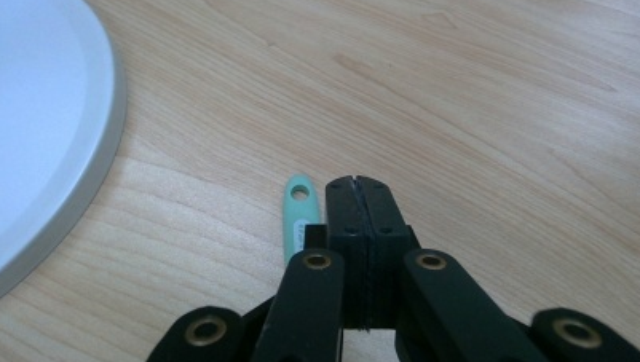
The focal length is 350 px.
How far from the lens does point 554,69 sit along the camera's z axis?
19.0cm

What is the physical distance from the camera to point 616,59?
0.642 ft

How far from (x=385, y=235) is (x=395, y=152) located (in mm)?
94

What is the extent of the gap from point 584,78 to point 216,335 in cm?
22.5

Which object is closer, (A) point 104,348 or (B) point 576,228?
(A) point 104,348

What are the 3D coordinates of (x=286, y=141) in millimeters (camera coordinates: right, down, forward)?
(-16, -19, 163)

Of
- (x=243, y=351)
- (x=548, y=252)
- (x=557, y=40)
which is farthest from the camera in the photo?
(x=557, y=40)

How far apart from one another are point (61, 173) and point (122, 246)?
0.039 meters

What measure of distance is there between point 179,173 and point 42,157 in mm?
54

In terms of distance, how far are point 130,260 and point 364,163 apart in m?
0.105

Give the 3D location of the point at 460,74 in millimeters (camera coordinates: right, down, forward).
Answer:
(76, -58, 185)

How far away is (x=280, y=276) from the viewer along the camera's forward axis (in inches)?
5.35

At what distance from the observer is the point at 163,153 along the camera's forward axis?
15.7cm

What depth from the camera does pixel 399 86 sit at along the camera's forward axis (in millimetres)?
180

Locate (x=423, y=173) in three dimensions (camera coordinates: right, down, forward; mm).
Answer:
(48, -4, 159)

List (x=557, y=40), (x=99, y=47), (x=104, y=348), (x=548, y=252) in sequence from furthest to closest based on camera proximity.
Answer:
(x=557, y=40) > (x=99, y=47) > (x=548, y=252) > (x=104, y=348)

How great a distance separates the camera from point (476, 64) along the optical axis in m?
0.189

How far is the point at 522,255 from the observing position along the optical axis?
14.4 cm

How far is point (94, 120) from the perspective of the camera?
0.498 feet

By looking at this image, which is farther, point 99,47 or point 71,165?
point 99,47

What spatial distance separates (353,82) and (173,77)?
0.300 feet

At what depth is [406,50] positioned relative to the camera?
7.52 inches

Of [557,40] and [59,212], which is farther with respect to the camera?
[557,40]
